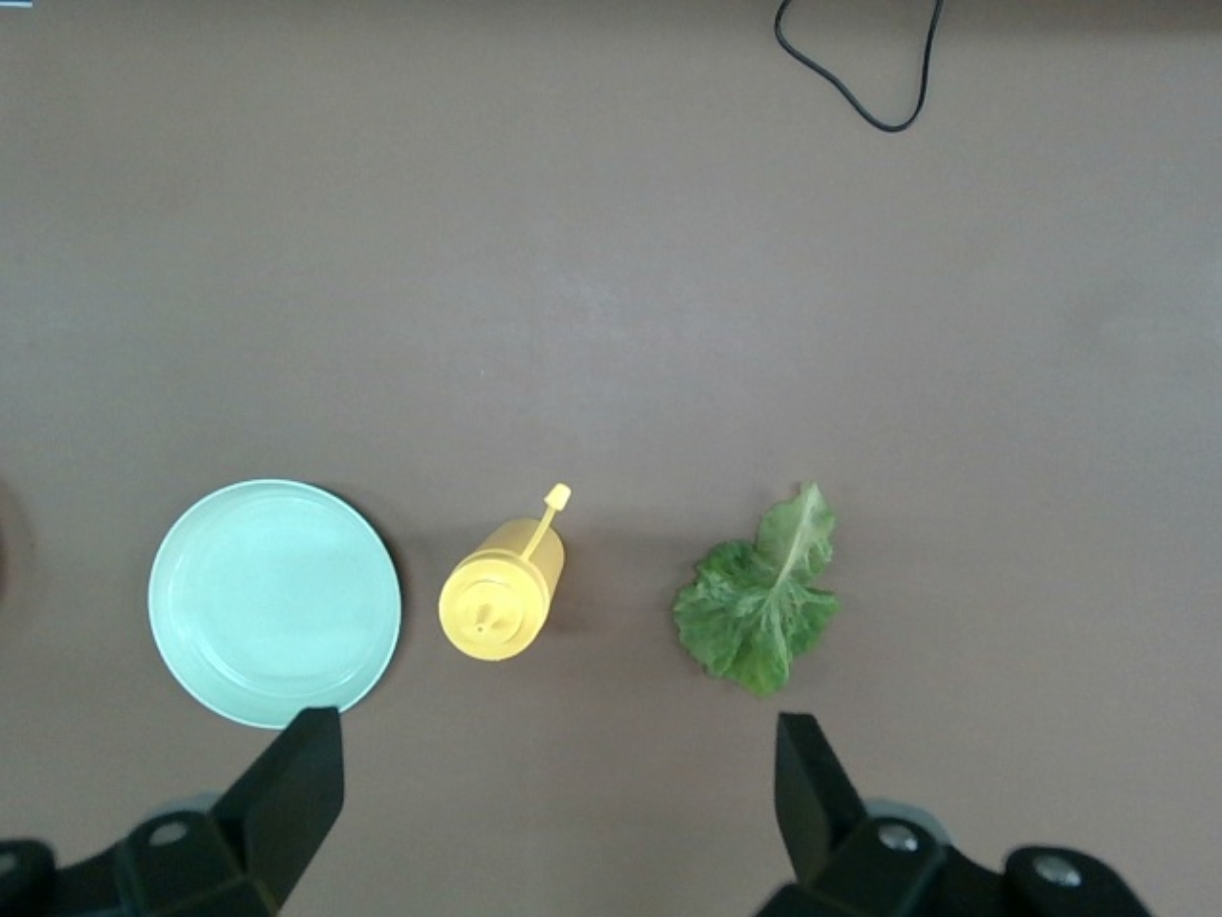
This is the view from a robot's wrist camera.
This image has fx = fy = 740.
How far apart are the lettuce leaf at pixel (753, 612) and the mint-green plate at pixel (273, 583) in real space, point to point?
38.3 centimeters.

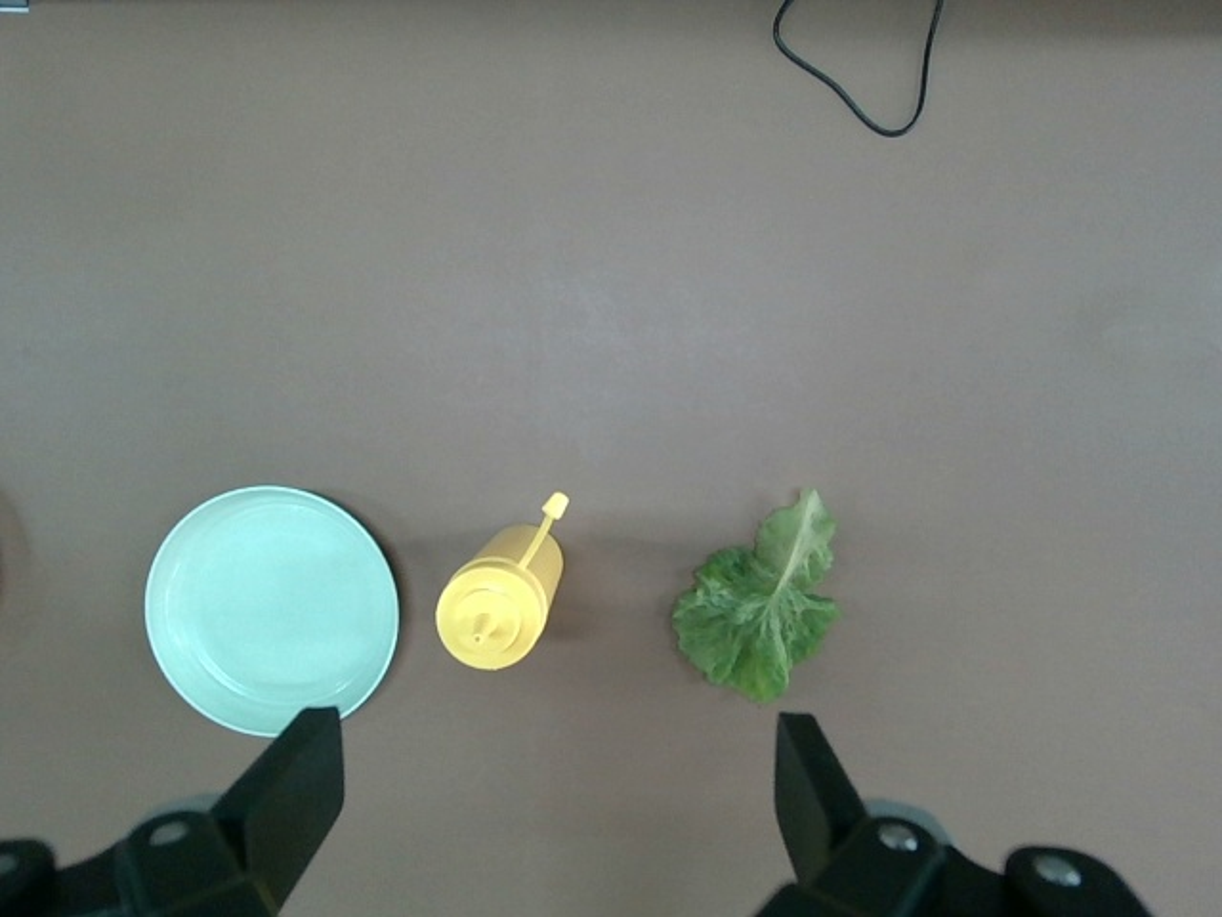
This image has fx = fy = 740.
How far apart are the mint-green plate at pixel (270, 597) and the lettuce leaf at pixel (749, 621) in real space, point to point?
38.1 centimeters.

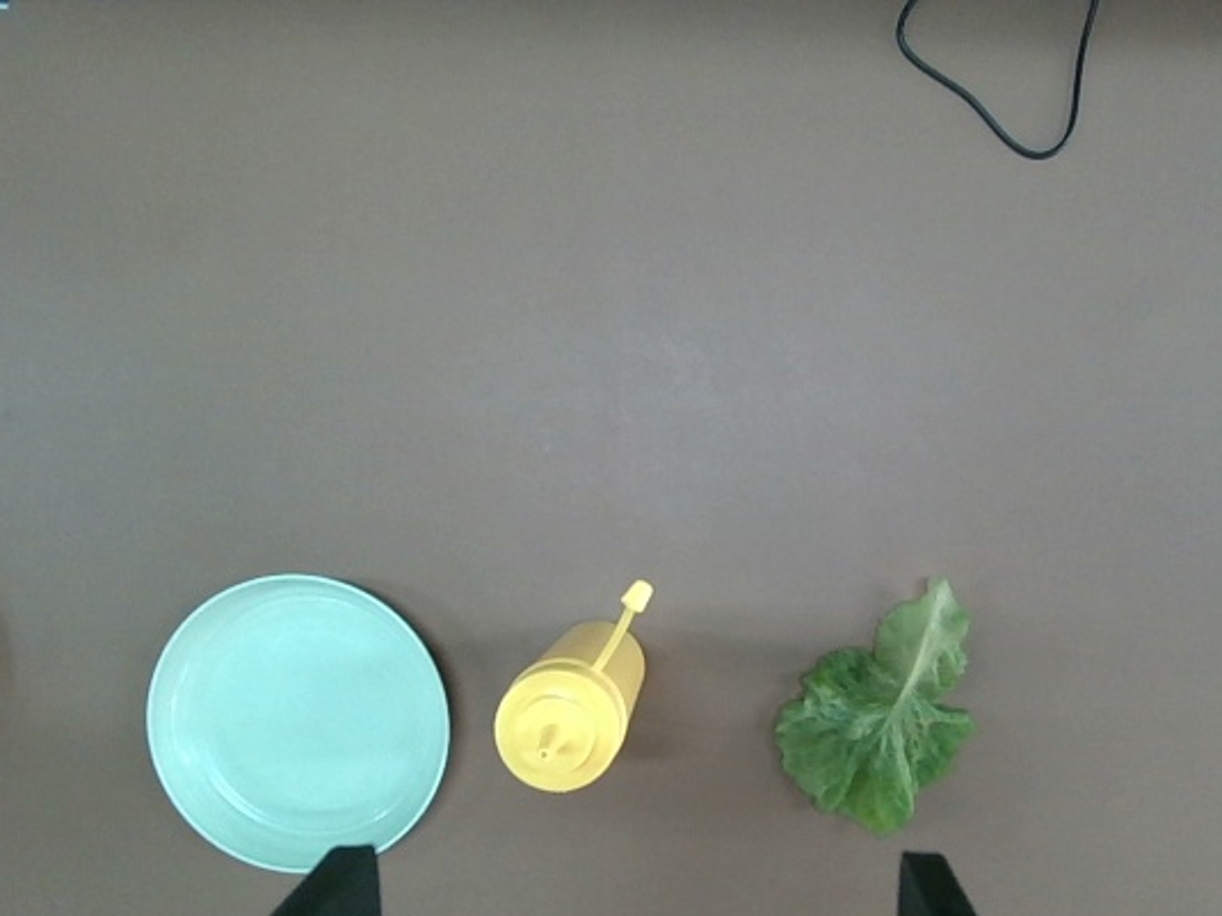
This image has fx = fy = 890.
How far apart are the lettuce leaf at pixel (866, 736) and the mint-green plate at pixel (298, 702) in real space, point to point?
38.0 centimeters.

